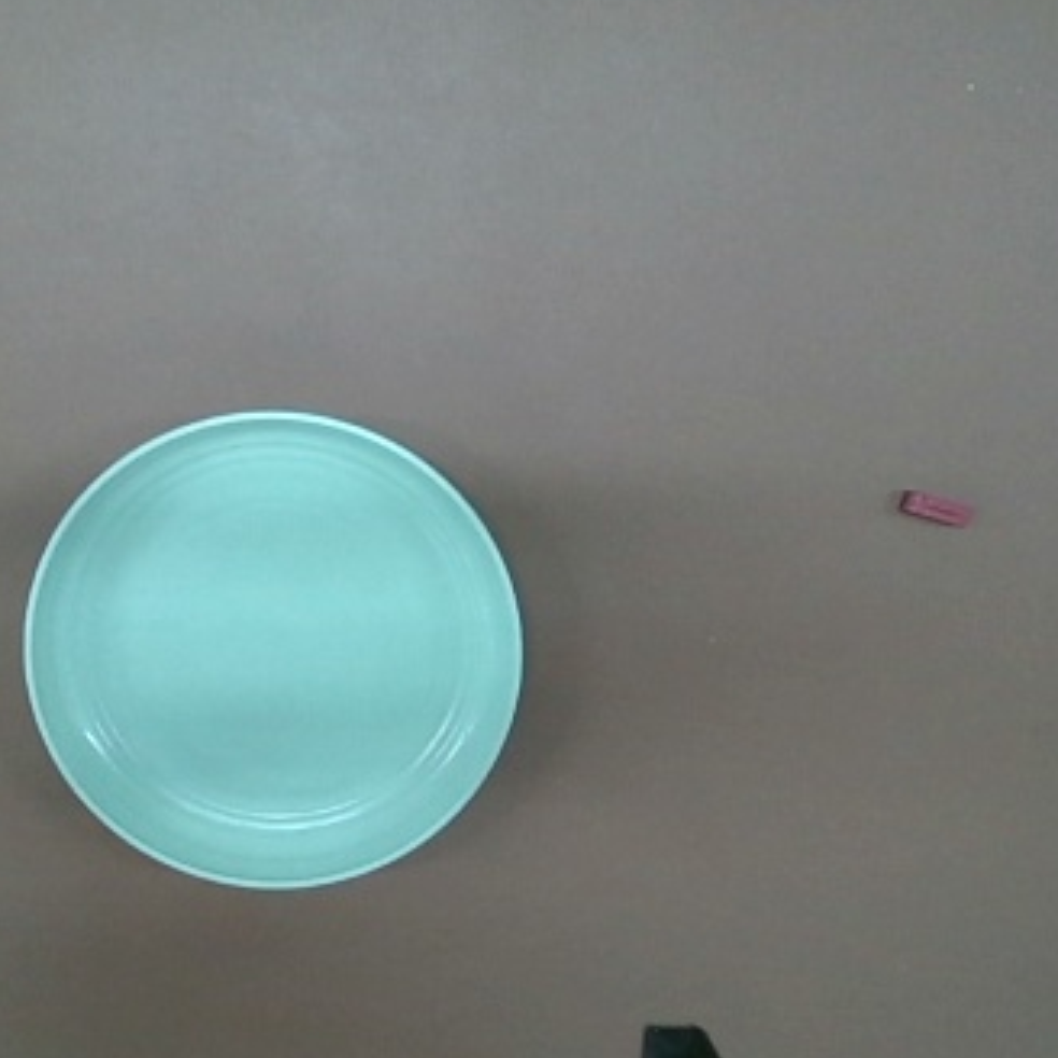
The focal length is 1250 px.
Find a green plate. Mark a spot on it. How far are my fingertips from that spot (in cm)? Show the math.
Where the fingertips would meet: pixel (276, 1054), depth: about 16.4 cm
Green plate: pixel (275, 633), depth: about 51.2 cm
Ahead = object depth - fingertip depth = 51.2 - 16.4 = 34.8 cm
Right of the fingertips: about -2.2 cm
Down from the fingertips: about -4.1 cm
Total distance = sqrt(ahead^2 + right^2 + down^2) = sqrt(34.8^2 + (-2.2)^2 + (-4.1)^2) = 35.1 cm
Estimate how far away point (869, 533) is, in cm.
51.3
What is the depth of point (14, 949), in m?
0.549
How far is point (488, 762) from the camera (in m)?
0.504
